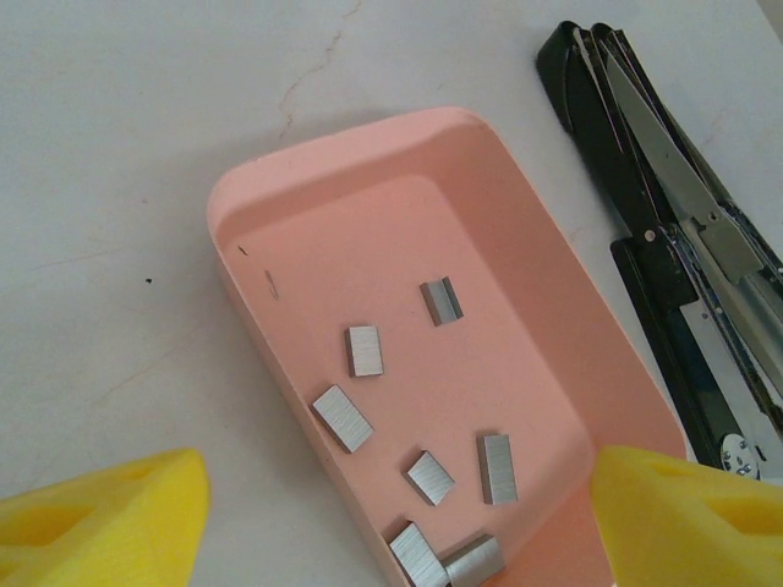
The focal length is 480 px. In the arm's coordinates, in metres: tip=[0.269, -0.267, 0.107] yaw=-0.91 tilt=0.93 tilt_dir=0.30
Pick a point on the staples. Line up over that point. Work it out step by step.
Staples: pixel (349, 420)
Going straight down, the gripper lands at: (291, 482)
Offset right in the picture ≈ 0.019 m
Offset up in the picture ≈ 0.022 m
Picture right, in the arm's axes = (cos(yaw), sin(yaw)) = (cos(-0.91), sin(-0.91)) = (0.614, -0.790)
Picture up, in the arm's axes = (-sin(yaw), cos(yaw)) = (0.790, 0.614)
Move = offset right * picture right + offset up * picture up = 0.019 * (0.614, -0.790) + 0.022 * (0.790, 0.614) = (0.029, -0.002) m
New position = tip + move = (0.269, -0.267) + (0.029, -0.002) = (0.298, -0.269) m
Distance to move = sqrt(0.029^2 + (-0.002)^2) = 0.029 m
Already lined up (within 0.02 m)? 0.029 >= 0.02, so no
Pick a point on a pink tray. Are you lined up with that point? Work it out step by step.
Pink tray: pixel (307, 160)
Going straight down, the gripper lands at: (291, 482)
Offset right in the picture ≈ -0.012 m, ignoring height (the point only appears right of the landing spot because of the viewpoint)
Offset up in the picture ≈ 0.107 m
Picture right, in the arm's axes = (cos(yaw), sin(yaw)) = (cos(-0.91), sin(-0.91)) = (0.614, -0.790)
Picture up, in the arm's axes = (-sin(yaw), cos(yaw)) = (0.790, 0.614)
Move = offset right * picture right + offset up * picture up = -0.012 * (0.614, -0.790) + 0.107 * (0.790, 0.614) = (0.077, 0.075) m
New position = tip + move = (0.269, -0.267) + (0.077, 0.075) = (0.346, -0.192) m
Distance to move = sqrt(0.077^2 + 0.075^2) = 0.107 m
Lined up (within 0.02 m)? 0.107 >= 0.02, so no
